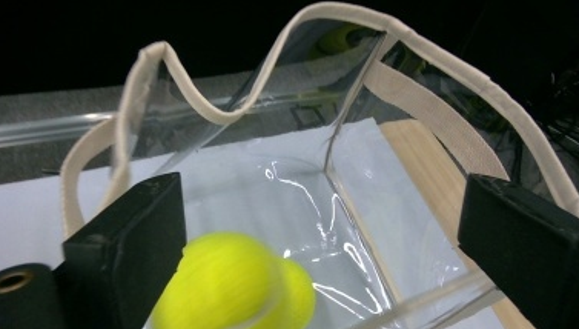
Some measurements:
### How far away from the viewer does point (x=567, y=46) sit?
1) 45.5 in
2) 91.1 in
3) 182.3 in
1)

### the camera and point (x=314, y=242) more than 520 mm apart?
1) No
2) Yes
1)

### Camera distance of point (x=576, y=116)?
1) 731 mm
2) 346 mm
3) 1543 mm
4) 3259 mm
3)

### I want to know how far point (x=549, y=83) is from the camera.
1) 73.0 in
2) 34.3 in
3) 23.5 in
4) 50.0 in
4)

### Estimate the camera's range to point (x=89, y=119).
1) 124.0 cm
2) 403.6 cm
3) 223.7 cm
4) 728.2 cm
1)

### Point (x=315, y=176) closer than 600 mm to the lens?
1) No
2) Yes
2)

